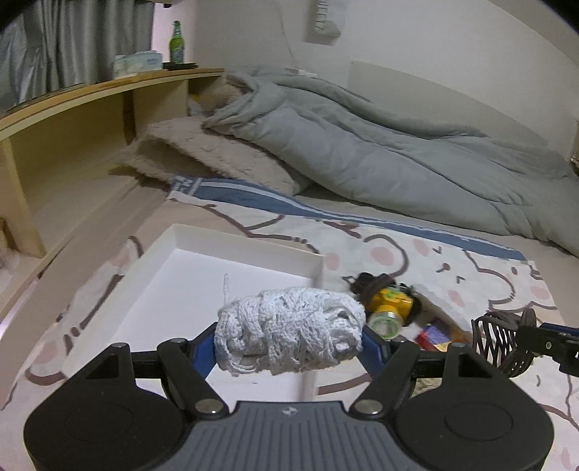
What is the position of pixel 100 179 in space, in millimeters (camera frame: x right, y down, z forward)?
(-549, -249, 620)

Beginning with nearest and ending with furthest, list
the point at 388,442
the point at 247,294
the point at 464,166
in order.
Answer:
the point at 388,442 → the point at 247,294 → the point at 464,166

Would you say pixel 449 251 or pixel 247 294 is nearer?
pixel 247 294

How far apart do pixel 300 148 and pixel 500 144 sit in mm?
916

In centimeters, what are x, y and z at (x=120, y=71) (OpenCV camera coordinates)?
(-53.2, -61.3, 56.1)

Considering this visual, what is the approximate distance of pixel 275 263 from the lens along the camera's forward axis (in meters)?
0.454

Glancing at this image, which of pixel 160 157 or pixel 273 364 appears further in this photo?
pixel 160 157

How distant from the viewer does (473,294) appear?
452mm

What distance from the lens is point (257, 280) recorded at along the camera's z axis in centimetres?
43.8

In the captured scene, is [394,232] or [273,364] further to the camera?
[394,232]

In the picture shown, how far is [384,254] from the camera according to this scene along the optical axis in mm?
502

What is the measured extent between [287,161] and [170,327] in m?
0.488

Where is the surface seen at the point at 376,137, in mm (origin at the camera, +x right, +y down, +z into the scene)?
(267, -389, 731)

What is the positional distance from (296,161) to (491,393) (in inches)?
25.73

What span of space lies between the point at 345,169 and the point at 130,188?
0.566 metres

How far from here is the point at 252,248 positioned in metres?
0.446

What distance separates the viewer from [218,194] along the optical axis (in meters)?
0.578

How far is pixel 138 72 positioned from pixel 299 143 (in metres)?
0.604

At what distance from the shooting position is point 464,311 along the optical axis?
1.383ft

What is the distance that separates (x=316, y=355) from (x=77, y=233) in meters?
0.583

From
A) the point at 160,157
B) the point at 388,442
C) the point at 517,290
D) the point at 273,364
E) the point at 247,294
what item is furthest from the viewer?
the point at 160,157

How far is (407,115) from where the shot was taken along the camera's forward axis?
2.727 feet

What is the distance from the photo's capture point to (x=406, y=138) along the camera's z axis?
75.2cm
